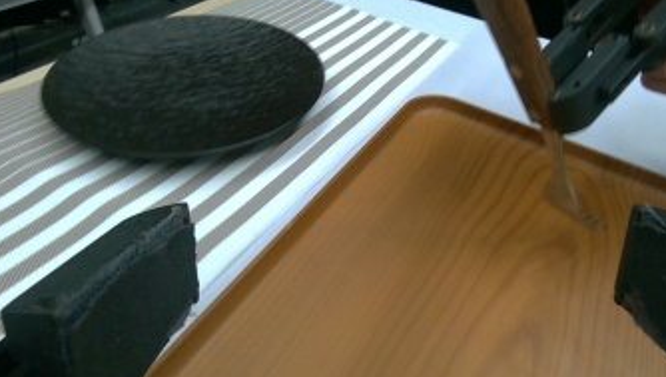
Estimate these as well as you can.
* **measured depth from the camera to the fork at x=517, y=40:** 153 mm
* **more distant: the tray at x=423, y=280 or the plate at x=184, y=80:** The plate
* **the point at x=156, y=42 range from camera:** 404 mm
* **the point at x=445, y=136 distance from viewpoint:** 337 mm
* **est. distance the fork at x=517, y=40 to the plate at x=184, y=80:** 295 mm
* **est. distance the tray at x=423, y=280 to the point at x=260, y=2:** 406 mm
